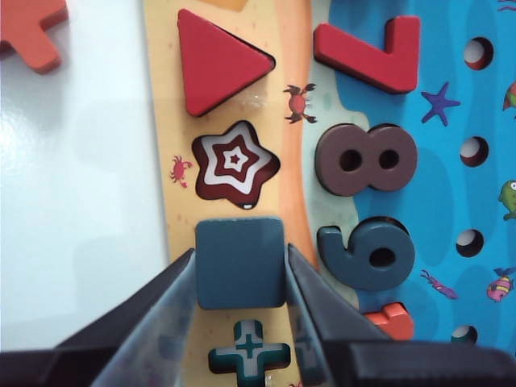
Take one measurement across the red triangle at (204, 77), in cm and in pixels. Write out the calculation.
True size ≈ 3.0 cm
Endpoints: (187, 110), (229, 33)
Size in the image = √((229 − 187)² + (110 − 33)²) = 88 px
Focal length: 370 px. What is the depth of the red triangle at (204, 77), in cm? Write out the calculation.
Distance = focal length × true size ÷ size in the image = 370 × 3.0 ÷ 88 = 12.6 cm
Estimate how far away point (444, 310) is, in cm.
16.0
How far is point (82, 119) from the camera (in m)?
0.13
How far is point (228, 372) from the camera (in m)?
0.16
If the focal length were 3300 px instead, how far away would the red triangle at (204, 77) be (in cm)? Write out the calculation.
Distance = focal length × true size ÷ size in the image = 3300 × 3.0 ÷ 88 = 112.5 cm
